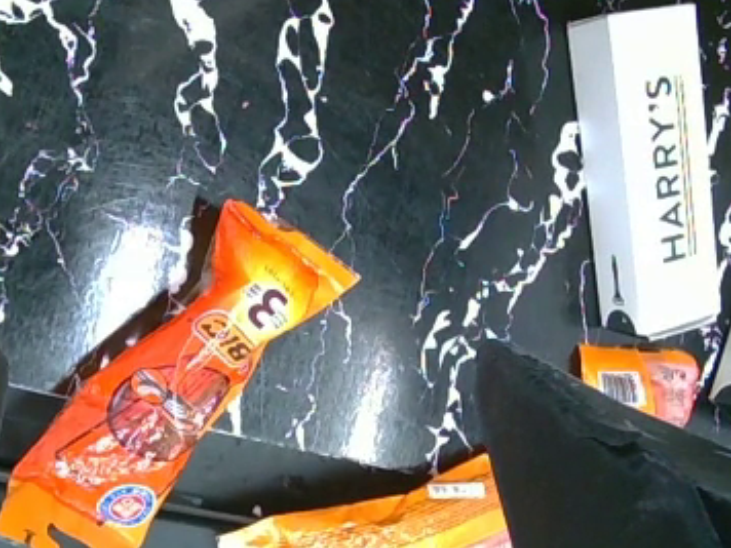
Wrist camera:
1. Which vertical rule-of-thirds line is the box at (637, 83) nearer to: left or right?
Right
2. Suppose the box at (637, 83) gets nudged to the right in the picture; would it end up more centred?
No
